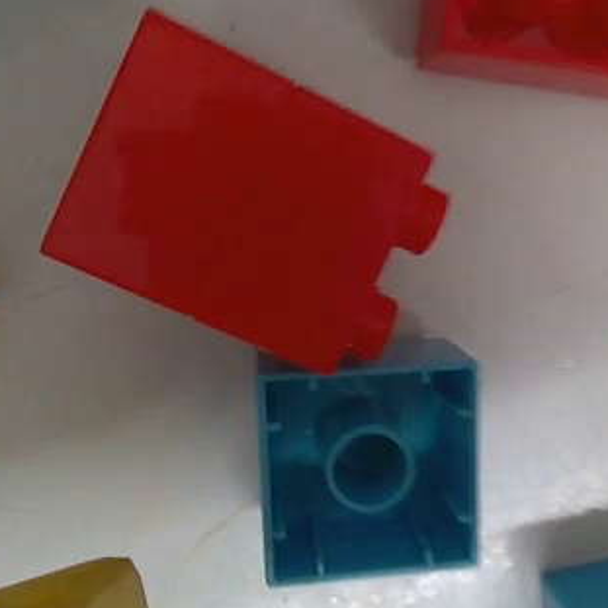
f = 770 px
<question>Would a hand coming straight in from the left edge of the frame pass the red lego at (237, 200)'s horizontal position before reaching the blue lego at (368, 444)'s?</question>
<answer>yes</answer>
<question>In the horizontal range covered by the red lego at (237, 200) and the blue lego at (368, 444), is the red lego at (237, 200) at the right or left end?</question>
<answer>left</answer>
